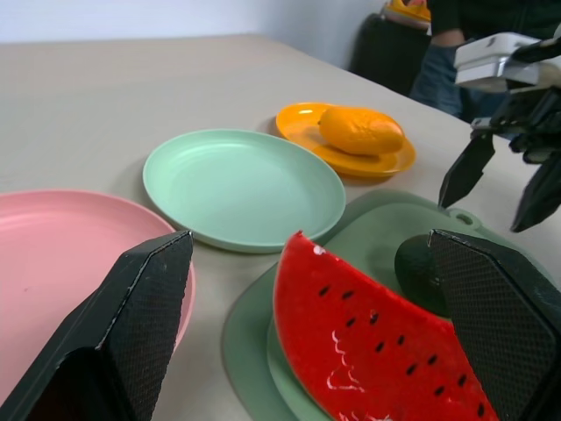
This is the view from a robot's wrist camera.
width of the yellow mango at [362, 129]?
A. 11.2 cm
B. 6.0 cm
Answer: B. 6.0 cm
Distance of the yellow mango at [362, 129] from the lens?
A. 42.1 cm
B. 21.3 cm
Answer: A. 42.1 cm
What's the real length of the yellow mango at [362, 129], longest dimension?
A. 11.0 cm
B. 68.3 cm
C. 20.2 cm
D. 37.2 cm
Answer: A. 11.0 cm
